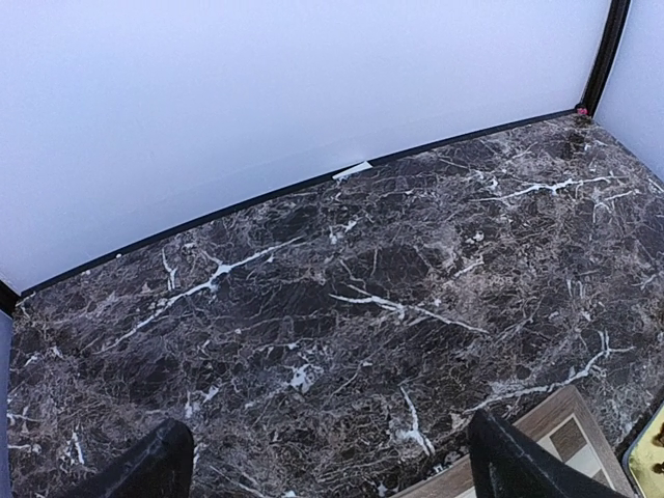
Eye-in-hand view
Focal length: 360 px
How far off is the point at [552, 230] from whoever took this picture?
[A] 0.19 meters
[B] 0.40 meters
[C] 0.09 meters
[B] 0.40 meters

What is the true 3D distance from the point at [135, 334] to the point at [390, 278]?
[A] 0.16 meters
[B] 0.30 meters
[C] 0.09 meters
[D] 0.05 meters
[B] 0.30 meters

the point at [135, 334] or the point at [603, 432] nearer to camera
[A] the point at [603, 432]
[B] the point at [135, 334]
[A] the point at [603, 432]

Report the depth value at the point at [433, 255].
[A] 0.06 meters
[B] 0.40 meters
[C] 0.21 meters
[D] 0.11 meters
[B] 0.40 meters

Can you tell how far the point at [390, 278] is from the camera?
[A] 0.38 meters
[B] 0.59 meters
[A] 0.38 meters

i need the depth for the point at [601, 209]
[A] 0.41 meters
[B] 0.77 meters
[A] 0.41 meters

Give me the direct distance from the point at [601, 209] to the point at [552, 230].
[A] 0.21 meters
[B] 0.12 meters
[B] 0.12 meters

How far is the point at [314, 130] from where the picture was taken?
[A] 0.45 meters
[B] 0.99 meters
[A] 0.45 meters

